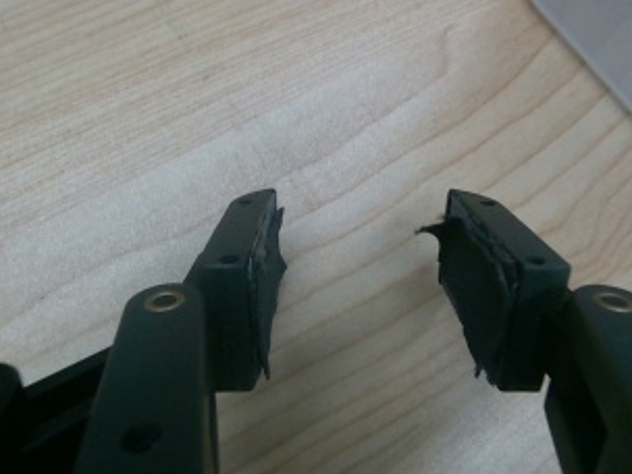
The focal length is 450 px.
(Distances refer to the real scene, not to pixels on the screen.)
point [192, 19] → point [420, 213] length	86 mm
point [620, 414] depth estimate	53 mm
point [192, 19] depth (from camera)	131 mm
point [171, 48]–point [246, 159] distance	41 mm
